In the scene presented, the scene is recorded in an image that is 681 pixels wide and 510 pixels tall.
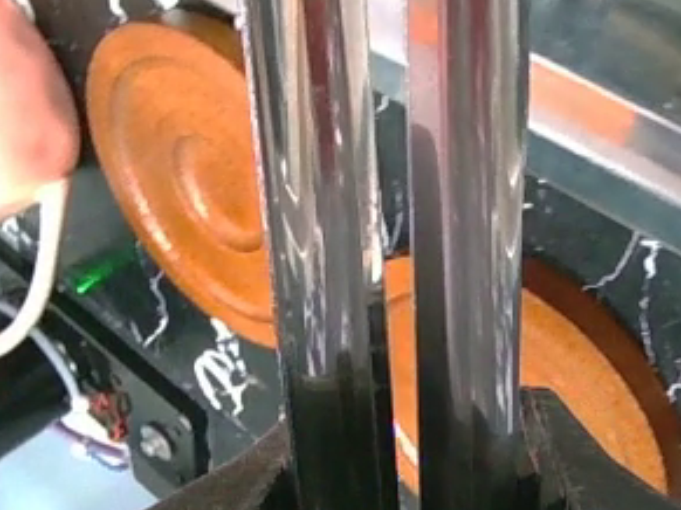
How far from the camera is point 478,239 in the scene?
8.7 centimetres

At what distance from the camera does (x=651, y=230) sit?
0.591 feet

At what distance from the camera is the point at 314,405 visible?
9.3 centimetres

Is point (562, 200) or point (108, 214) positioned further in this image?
point (108, 214)

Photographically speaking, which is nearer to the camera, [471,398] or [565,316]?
[471,398]

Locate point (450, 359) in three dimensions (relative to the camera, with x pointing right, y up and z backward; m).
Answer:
(0.011, -0.010, -0.089)

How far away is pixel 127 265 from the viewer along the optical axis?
0.382m

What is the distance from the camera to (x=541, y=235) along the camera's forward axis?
21.6 cm

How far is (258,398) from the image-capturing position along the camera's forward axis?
1.188 ft

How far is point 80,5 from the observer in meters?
0.307

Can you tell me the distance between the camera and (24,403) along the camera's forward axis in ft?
1.427

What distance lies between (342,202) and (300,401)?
0.021 m

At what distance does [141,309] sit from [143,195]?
0.288 feet

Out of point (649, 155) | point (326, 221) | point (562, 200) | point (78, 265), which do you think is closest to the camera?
point (326, 221)

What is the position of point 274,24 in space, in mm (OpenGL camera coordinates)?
(-5, 20, -82)

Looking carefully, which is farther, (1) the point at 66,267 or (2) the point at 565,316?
(1) the point at 66,267

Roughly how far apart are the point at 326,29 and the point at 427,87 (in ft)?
0.033

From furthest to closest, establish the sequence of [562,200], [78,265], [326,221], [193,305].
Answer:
1. [78,265]
2. [193,305]
3. [562,200]
4. [326,221]

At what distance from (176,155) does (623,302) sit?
15.0 centimetres

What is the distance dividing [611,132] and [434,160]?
0.357 ft

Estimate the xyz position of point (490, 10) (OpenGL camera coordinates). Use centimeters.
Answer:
(1.3, 2.2, -8.1)

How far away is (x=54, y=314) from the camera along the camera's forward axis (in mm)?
446

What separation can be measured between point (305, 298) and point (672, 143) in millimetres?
113
